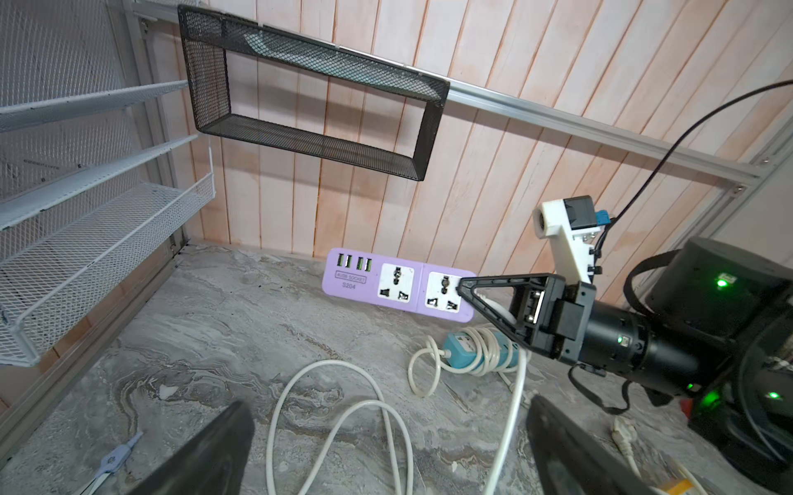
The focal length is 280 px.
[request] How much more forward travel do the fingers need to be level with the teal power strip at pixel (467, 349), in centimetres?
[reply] Approximately 26.5 centimetres.
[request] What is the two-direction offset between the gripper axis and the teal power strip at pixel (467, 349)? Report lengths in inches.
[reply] Right: 4.9 inches, down: 9.3 inches.
